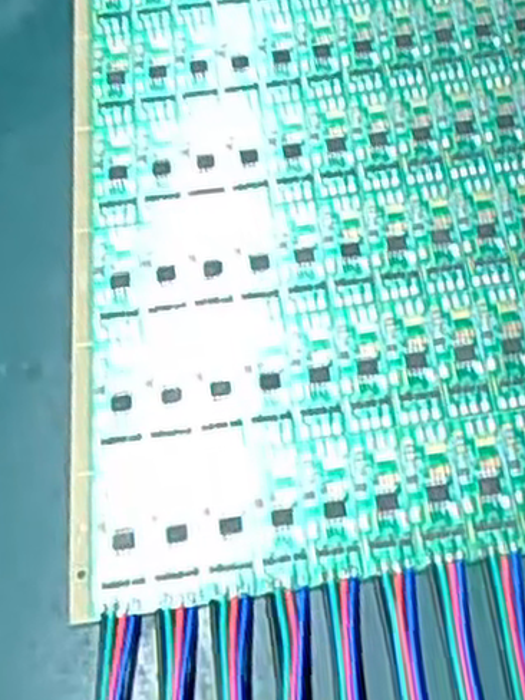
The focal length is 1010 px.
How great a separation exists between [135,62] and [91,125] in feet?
0.079

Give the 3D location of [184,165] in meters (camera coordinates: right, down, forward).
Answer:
(-0.022, -0.051, 0.280)

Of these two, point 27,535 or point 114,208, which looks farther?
point 114,208

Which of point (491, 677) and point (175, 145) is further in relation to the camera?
point (175, 145)

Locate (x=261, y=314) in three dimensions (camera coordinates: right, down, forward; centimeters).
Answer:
(0.0, -0.9, 26.1)

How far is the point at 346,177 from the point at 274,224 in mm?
24

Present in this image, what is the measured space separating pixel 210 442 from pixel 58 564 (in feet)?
0.140

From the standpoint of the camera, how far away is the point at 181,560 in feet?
0.794

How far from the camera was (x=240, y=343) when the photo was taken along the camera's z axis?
0.846 feet

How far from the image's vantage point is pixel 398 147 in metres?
0.273

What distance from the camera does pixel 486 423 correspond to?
242mm

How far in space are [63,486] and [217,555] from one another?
1.63 inches

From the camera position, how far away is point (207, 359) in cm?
25.7

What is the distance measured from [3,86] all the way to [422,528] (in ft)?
0.572

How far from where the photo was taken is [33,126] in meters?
0.292

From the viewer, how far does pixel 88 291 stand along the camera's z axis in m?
0.270

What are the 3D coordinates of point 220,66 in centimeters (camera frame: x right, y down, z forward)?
(-1.3, -8.3, 29.0)

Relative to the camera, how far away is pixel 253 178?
0.905 ft

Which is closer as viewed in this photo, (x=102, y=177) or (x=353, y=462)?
(x=353, y=462)

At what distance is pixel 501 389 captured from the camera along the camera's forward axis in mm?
245

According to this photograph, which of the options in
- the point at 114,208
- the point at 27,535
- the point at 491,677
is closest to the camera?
the point at 491,677

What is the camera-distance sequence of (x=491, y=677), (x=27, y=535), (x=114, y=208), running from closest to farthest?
(x=491, y=677) < (x=27, y=535) < (x=114, y=208)

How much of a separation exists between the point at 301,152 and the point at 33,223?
0.245 feet
